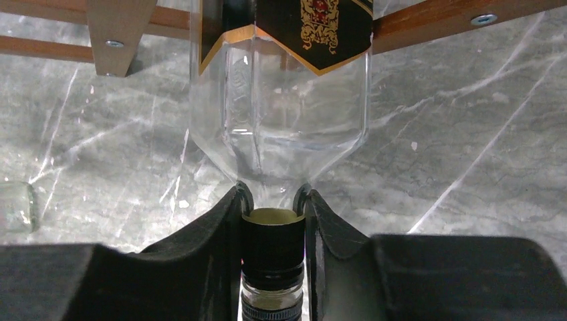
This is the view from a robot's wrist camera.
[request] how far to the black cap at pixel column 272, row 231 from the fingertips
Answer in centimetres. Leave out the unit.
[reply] 3.6
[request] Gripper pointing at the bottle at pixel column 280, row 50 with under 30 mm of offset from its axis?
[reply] no
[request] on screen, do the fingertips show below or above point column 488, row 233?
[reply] above
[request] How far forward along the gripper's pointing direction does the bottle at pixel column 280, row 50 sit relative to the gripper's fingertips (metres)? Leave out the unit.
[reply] 0.011
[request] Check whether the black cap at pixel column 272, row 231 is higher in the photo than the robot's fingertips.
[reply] no
